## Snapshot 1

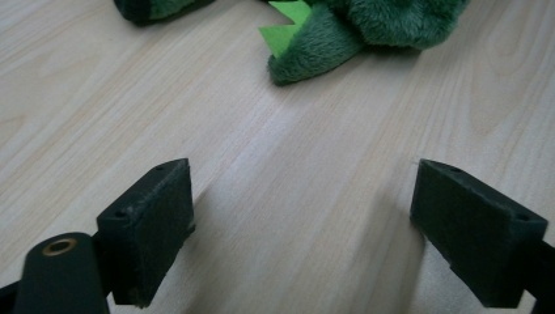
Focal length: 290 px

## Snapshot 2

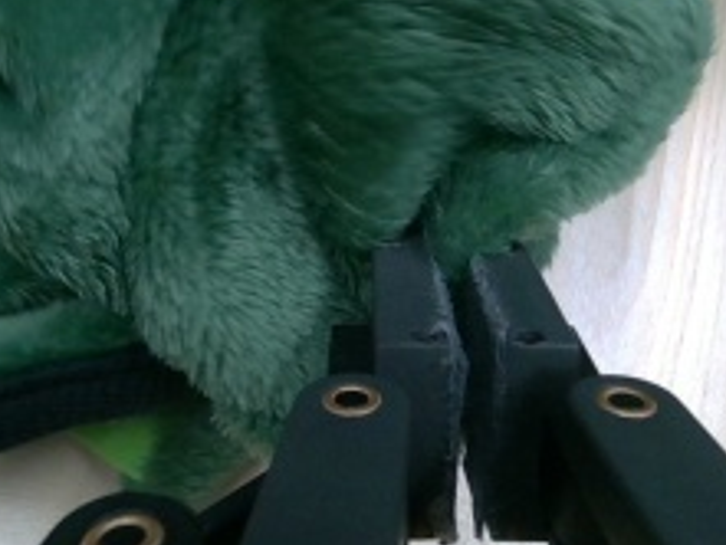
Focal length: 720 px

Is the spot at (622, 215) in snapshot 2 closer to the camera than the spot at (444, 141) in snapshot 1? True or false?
false
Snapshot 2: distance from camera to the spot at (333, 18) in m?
0.093
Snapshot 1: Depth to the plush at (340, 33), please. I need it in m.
0.122
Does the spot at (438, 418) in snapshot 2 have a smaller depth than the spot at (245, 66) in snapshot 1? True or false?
true
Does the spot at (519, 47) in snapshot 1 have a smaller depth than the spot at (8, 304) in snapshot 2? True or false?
false
